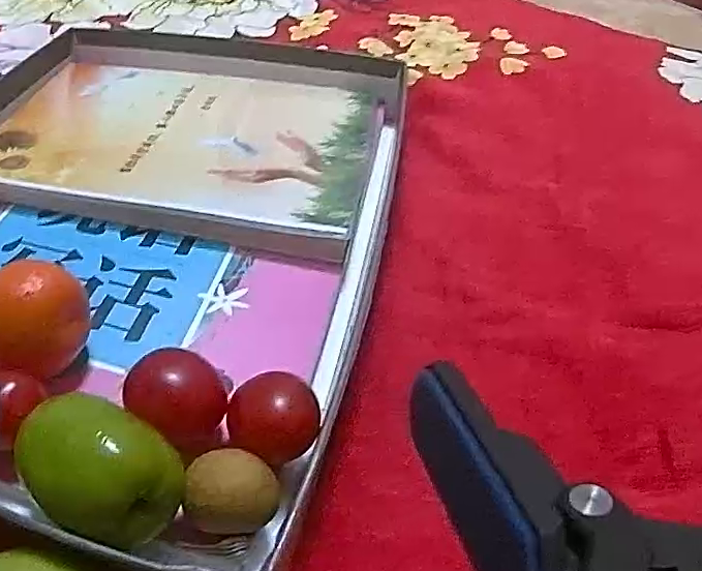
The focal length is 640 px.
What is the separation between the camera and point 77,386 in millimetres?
206

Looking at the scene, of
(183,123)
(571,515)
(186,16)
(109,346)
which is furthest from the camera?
(186,16)

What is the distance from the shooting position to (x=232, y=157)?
30.3cm

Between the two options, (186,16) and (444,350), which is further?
(186,16)

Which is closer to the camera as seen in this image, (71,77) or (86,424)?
(86,424)

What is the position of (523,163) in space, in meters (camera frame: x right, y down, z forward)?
(0.091, -0.060, 0.317)

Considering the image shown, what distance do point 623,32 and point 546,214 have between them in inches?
11.17

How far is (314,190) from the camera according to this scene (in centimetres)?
28.4

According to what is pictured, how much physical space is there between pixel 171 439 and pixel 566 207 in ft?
0.69

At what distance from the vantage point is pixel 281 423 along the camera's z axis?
18.0 centimetres

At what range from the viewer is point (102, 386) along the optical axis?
20.8 centimetres

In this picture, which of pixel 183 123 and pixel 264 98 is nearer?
pixel 183 123

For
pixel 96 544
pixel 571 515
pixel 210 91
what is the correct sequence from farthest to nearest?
1. pixel 210 91
2. pixel 96 544
3. pixel 571 515

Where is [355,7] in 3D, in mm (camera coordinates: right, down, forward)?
(10, -213, 460)

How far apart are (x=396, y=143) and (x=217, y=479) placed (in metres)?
0.19

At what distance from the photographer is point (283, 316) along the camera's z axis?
0.24 metres

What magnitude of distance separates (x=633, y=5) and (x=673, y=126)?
30.6 centimetres

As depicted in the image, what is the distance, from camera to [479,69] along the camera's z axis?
387 mm

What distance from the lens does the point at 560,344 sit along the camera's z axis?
0.767ft

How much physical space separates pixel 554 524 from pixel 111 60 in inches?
15.28

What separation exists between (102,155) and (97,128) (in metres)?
0.03

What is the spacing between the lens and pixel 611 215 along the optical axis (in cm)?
28.8

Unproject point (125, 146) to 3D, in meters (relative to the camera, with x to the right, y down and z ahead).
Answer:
(-0.114, -0.071, 0.304)
